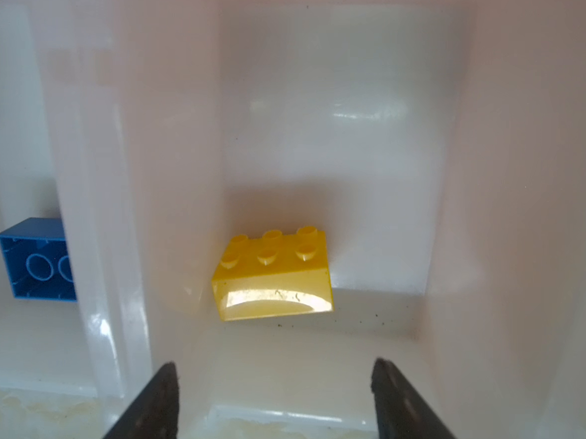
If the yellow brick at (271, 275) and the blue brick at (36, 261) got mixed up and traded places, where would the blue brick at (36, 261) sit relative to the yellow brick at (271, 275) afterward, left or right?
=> Right.
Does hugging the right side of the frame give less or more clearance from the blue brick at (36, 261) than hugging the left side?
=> More.
